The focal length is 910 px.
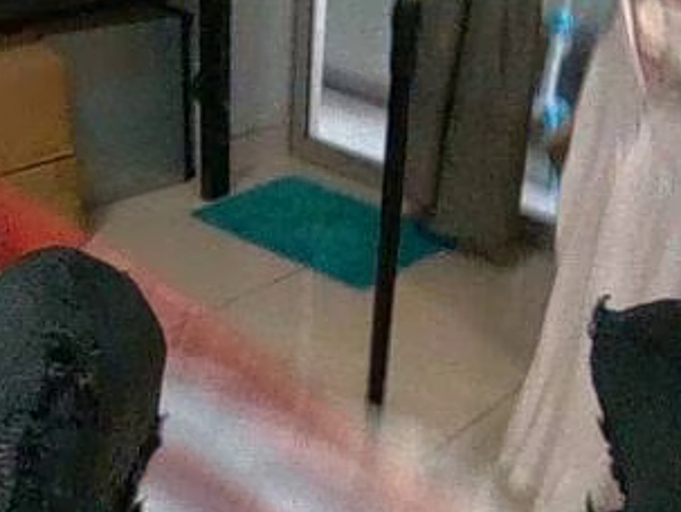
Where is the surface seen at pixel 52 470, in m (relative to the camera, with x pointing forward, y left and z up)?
(0.065, 0.021, -0.016)

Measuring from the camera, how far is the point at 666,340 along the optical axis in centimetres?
9.0

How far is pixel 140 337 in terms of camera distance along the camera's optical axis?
0.089 m

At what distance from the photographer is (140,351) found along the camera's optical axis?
0.287 feet

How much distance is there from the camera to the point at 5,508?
0.060 meters

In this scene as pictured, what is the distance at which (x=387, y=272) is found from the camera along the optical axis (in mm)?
1010

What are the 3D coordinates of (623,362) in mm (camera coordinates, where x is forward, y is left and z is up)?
(97, -30, -11)

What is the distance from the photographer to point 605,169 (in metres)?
0.820

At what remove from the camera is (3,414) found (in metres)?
0.067

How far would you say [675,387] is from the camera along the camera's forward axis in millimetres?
86

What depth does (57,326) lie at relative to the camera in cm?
7.9
